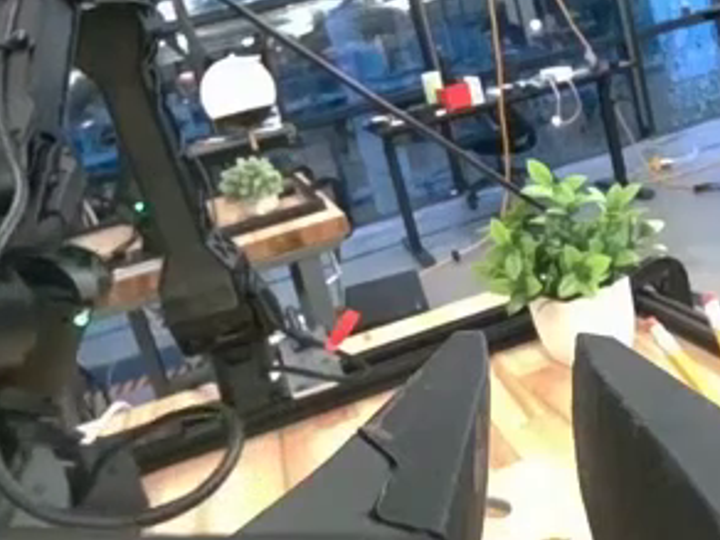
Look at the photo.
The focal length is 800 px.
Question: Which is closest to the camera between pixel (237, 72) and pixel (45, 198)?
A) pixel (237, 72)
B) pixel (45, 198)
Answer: B

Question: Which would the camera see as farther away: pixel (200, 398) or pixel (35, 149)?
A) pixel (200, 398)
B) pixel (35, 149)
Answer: A

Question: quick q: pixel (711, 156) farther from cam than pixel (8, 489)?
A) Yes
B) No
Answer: A

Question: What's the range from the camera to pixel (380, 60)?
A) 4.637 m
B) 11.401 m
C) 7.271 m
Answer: A

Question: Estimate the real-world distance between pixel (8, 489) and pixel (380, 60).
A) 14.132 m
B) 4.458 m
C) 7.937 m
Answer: B

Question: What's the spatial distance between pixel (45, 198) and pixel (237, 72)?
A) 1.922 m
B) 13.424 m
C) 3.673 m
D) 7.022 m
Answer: A

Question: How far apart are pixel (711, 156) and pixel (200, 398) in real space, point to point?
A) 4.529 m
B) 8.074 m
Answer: A

